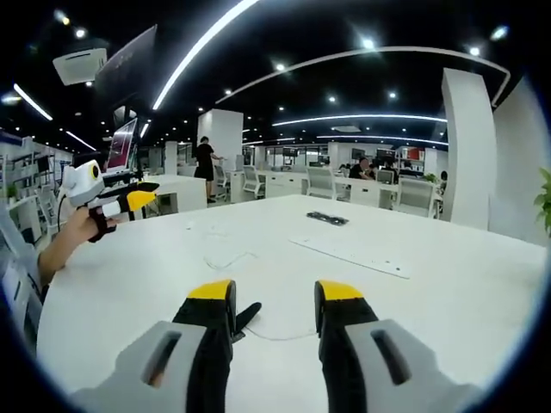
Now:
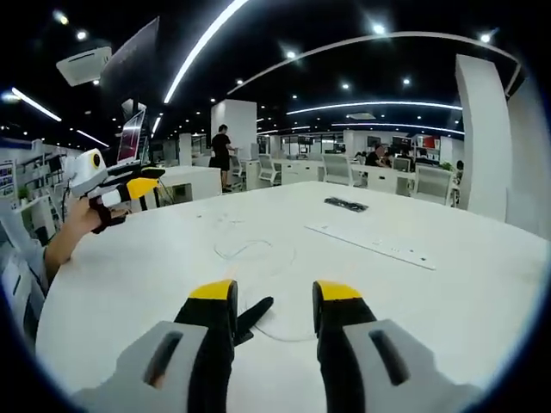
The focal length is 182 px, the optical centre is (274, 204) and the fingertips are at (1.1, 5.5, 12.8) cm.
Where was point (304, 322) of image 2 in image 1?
[290, 324]
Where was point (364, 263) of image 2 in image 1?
[342, 273]
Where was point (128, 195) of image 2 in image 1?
[128, 207]
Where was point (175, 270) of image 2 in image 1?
[168, 279]
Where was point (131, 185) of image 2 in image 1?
[131, 197]
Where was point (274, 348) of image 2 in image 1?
[264, 346]
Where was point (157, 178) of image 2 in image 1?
[153, 191]
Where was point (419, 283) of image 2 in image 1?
[393, 290]
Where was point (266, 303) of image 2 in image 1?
[255, 307]
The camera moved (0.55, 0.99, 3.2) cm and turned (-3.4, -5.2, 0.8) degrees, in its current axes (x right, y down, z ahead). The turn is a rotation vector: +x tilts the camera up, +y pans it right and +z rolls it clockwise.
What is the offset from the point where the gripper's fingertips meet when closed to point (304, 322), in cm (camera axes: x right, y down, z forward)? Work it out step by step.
Match in image 1: (290, 324)
Lens distortion: too large to triangulate
Depth by eye ≈ 16.9 cm
Right of the camera ≈ 3.3 cm
Down from the camera ≈ 13.0 cm
From the fingertips = (right, down, depth) - fingertips = (3.3, 13.0, 16.9) - (1.1, 5.5, 12.8) = (2.2, 7.5, 4.1) cm
Between the fingers? no
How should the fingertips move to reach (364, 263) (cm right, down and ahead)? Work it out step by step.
Match in image 1: (342, 273)
Lens distortion: too large to triangulate
Depth by eye ≈ 27.0 cm
Right of the camera ≈ 15.2 cm
Down from the camera ≈ 10.0 cm
From the fingertips = (right, down, depth) - fingertips = (15.2, 10.0, 27.0) - (1.1, 5.5, 12.8) = (14.1, 4.5, 14.2) cm
Between the fingers? no
